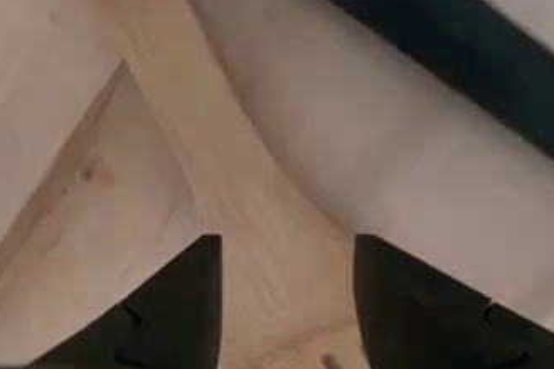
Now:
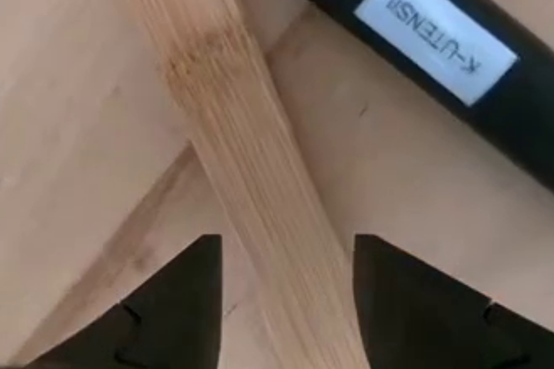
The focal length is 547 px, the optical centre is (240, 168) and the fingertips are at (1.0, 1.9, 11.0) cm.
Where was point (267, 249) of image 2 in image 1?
[202, 158]
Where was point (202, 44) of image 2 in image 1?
out of view
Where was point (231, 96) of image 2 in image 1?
[152, 9]
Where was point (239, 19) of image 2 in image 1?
out of view
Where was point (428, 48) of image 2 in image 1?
out of view
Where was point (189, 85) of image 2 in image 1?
[115, 1]
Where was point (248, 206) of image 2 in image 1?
[181, 118]
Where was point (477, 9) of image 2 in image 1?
out of view
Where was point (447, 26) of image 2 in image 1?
out of view
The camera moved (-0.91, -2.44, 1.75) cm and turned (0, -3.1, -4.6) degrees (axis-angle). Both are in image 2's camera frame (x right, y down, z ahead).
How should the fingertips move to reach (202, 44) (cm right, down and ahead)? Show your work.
Match in image 1: out of view, so can't triangulate
Depth ≈ 11.0 cm
Right of the camera = (x - centre x) * depth / focal length = (202 - 240) * 11.0 / 547 = -0.8 cm
Down from the camera = (y - centre y) * depth / focal length = (44 - 168) * 11.0 / 547 = -2.5 cm
From the fingertips = (right, down, depth) - fingertips = (-0.8, -2.5, 11.0) - (1.0, 1.9, 11.0) = (-1.8, -4.4, 0.0) cm
Between the fingers? no
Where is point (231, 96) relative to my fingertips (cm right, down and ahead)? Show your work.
Match in image 1: (152, 9)
Lens distortion: small
With the camera's turn undone = (152, 9) rotated by (0, 3.1, 4.6) degrees = (195, 5)
Disparity in y = 5 - 96 = -91 px
Pixels from centre = 5 - 168 = -163 px
Depth = (focal length * move down - pixels from centre * move ahead) / disparity = (547 * (-2.44) - (-163) * 1.75) / (-91) = (-1334.68 - (-285.25)) / (-91) = -1049.43 / (-91) = 11.5 cm
Right of the camera = (x - centre x) * depth / focal length = (231 - 240) * 11.5 / 547 = -0.2 cm
Down from the camera = (y - centre y) * depth / focal length = (96 - 168) * 11.5 / 547 = -1.5 cm
From the fingertips = (right, down, depth) - fingertips = (-0.2, -1.5, 11.5) - (1.0, 1.9, 11.0) = (-1.2, -3.4, 0.5) cm
Between the fingers? no
